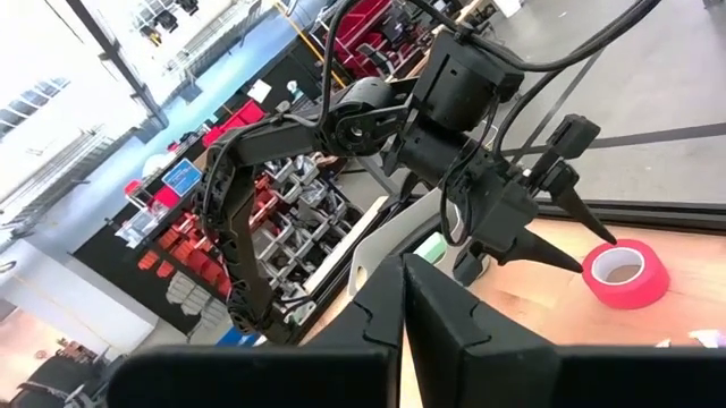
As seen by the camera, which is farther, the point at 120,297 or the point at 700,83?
the point at 120,297

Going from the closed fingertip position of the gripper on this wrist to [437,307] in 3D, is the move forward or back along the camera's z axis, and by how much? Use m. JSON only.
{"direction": "back", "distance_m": 0.038}

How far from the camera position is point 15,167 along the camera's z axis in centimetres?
372.6

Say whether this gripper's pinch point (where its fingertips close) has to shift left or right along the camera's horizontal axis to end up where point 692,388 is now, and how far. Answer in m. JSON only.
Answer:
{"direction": "right", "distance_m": 0.021}

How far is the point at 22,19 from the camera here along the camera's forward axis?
2.777m

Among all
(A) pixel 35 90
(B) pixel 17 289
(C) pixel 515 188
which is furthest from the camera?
(B) pixel 17 289

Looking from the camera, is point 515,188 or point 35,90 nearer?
point 515,188

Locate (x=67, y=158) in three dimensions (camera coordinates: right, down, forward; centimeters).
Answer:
(-335.9, -55.5, 409.3)

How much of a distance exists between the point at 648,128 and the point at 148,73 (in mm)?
4521

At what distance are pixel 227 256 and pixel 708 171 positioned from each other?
1.654m

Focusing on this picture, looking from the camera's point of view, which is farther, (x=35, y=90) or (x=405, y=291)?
(x=35, y=90)

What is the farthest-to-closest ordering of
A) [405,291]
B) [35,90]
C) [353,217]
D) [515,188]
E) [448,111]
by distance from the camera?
[35,90]
[353,217]
[448,111]
[515,188]
[405,291]

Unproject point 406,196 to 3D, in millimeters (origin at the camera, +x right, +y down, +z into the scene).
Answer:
(89, -22, 777)

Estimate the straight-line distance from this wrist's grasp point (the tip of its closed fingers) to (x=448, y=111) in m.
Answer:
0.238

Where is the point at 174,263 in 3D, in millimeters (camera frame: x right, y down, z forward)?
(-1345, 398, 2570)

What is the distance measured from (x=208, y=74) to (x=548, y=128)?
13.140 ft

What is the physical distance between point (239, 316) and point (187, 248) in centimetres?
213.7

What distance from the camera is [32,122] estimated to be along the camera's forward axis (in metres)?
3.530

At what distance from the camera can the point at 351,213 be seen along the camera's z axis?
8.365ft

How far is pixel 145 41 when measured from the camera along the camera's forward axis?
3.804 m

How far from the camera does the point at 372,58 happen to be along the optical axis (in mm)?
5053

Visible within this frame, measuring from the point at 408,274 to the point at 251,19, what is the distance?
523.8cm

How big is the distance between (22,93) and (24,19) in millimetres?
778

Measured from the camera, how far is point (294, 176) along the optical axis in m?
2.363

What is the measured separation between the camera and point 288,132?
385 mm

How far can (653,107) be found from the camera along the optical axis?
1768 mm

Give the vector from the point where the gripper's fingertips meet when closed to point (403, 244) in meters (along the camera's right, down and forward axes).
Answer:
(0.049, 0.039, 0.460)
